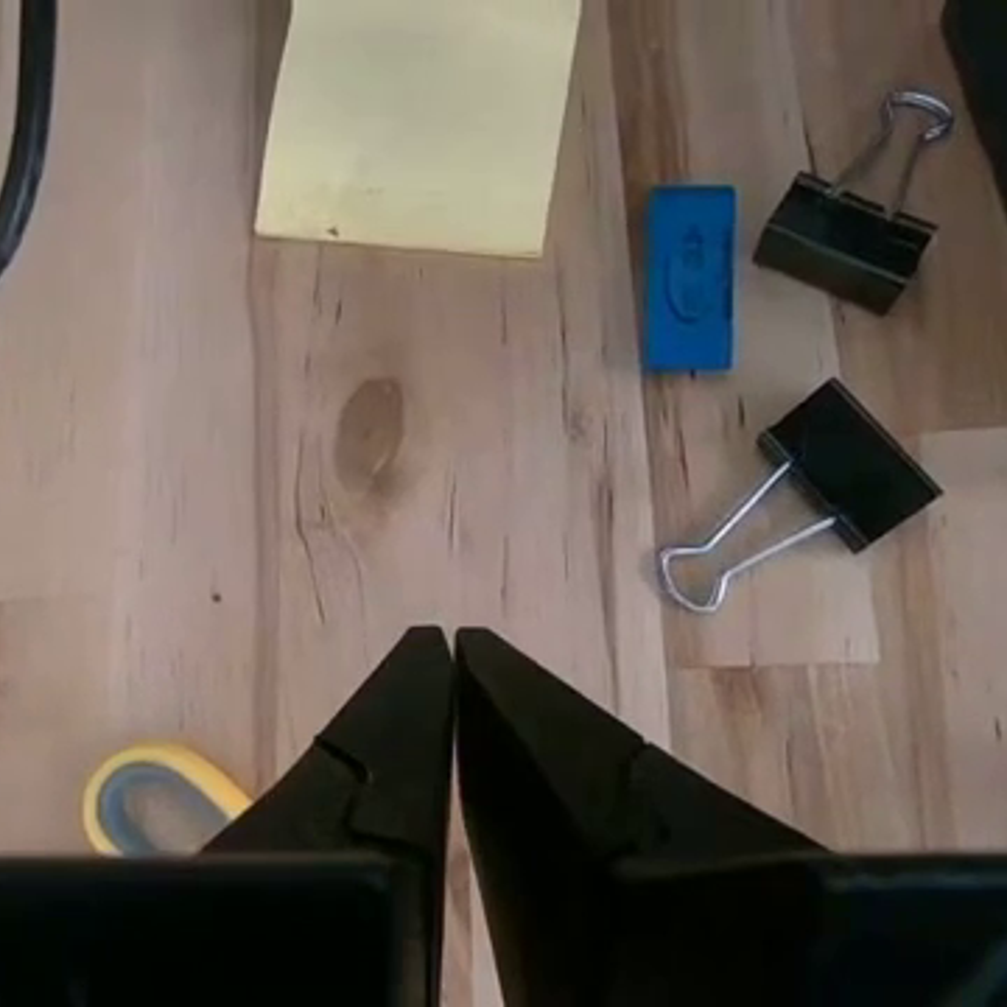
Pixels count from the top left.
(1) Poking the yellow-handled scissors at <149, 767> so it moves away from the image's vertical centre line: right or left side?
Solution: right
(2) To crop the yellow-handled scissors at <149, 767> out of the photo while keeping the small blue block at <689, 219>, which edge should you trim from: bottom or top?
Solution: bottom
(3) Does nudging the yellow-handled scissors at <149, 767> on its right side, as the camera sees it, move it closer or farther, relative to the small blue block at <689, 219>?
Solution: farther
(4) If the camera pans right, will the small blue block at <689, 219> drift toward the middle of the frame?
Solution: yes
